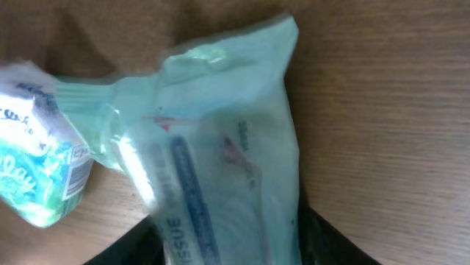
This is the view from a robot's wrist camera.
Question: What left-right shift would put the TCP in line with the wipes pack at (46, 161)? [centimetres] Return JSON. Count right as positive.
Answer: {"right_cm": -8.5}

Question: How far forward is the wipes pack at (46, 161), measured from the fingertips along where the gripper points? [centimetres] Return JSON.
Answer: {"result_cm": 2.0}

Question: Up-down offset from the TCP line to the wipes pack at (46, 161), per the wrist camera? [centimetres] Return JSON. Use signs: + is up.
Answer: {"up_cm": 1.4}

